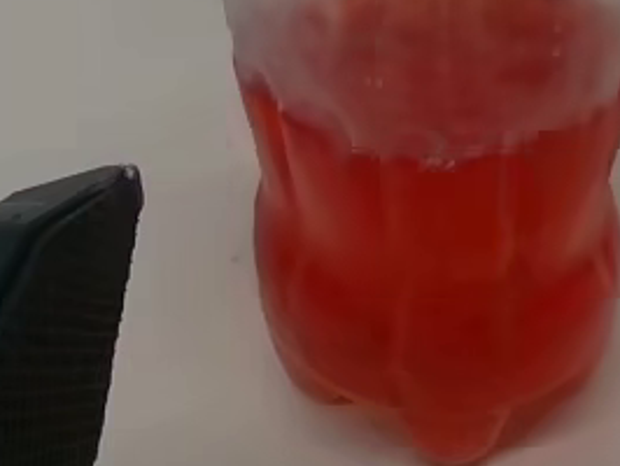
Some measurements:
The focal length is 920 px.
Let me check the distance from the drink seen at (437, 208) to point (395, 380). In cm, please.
3.4 centimeters
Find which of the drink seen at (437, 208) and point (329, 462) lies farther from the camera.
Point (329, 462)
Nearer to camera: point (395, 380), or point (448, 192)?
Point (448, 192)
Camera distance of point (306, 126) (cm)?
12.4 centimeters
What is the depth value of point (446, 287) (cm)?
13.4 centimeters
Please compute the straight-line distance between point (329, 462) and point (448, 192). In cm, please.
6.2 centimeters
